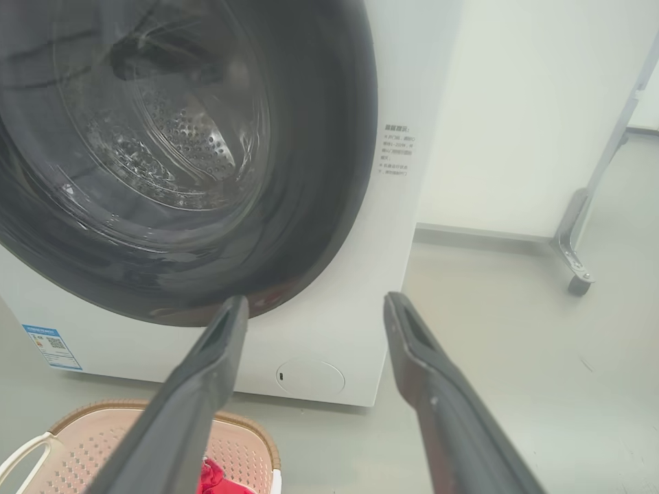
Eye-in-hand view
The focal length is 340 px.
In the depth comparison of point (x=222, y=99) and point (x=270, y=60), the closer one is point (x=270, y=60).
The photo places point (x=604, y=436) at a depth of 58.8 centimetres.
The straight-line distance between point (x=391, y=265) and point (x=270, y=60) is 24.8 centimetres.
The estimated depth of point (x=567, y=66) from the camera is 84.7 centimetres.
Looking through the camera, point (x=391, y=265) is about 41.2 centimetres away.
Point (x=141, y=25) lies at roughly 30.7 centimetres from the camera.
